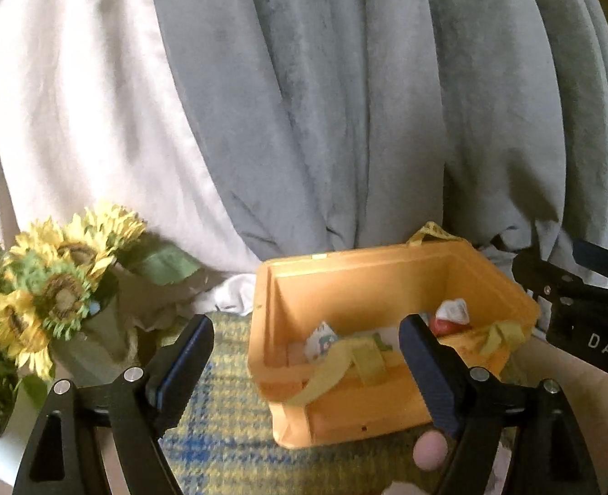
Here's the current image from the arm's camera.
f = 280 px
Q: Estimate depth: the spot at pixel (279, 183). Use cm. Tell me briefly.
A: The depth is 33.3 cm.
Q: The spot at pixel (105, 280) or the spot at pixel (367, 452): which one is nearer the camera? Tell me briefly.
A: Closer: the spot at pixel (367, 452)
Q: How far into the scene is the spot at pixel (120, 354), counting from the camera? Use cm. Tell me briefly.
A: The spot at pixel (120, 354) sits about 28.1 cm away.
